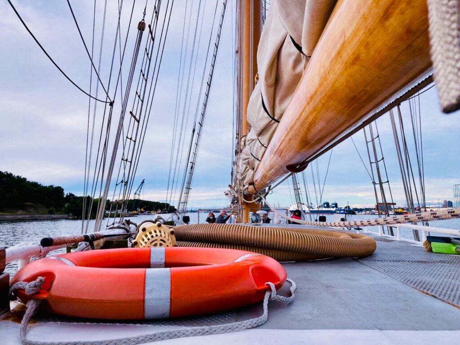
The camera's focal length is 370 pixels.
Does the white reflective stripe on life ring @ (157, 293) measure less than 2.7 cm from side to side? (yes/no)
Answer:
No
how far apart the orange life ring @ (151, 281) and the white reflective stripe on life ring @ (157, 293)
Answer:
3.2 cm
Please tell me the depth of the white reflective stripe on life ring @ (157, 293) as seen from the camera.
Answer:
89.9 cm
